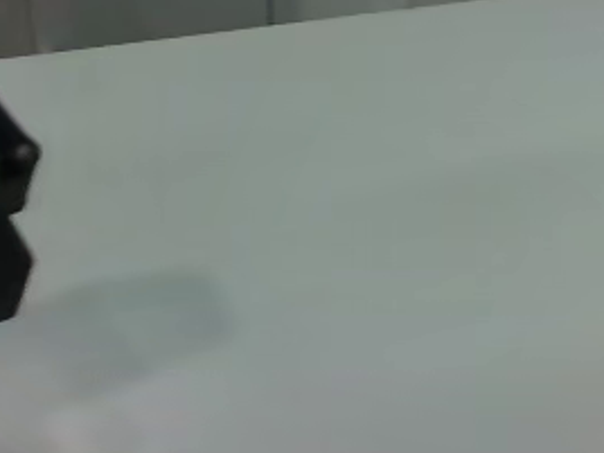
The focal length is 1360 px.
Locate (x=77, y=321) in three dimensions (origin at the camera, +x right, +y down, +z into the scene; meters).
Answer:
(-0.077, 0.033, 0.476)

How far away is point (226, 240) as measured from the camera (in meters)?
0.521

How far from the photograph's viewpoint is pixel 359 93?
63.5cm

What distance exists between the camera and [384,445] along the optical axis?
41.9cm

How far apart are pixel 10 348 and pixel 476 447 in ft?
0.524

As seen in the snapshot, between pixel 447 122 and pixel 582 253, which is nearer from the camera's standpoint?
pixel 582 253

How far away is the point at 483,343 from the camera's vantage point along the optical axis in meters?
0.464

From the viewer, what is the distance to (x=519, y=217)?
53.7 centimetres

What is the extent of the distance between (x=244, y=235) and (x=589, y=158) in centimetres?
15.9

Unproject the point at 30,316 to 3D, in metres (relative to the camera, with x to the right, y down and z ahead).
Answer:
(-0.094, 0.031, 0.478)

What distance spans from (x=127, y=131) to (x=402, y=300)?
17.3 cm

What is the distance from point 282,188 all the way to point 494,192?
0.284 feet

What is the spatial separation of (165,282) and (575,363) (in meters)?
0.149

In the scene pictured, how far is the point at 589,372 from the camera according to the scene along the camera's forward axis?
451mm

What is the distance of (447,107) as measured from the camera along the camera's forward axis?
2.045ft

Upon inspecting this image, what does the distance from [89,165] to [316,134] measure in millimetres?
100

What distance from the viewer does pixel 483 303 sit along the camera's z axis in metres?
0.486

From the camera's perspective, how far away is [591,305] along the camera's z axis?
1.590 ft

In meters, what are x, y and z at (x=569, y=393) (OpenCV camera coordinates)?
(0.087, 0.054, 0.441)
